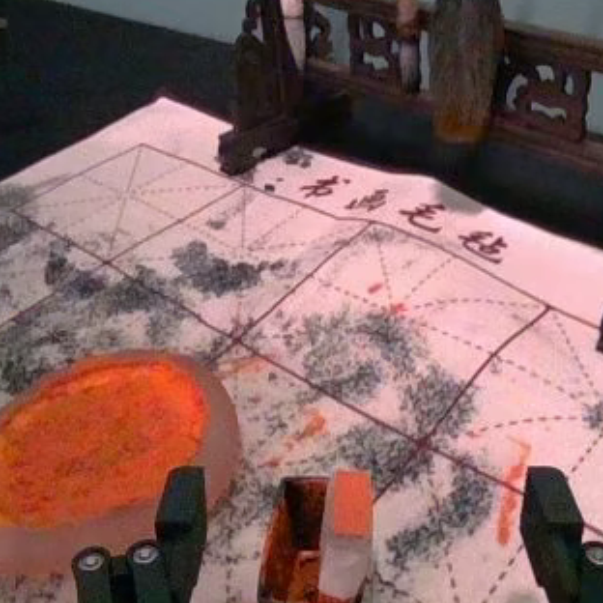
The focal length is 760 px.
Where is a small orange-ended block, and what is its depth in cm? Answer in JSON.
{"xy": [348, 491], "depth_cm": 17.3}
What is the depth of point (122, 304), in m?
0.36
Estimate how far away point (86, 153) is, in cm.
49.5
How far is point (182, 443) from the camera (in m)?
0.26
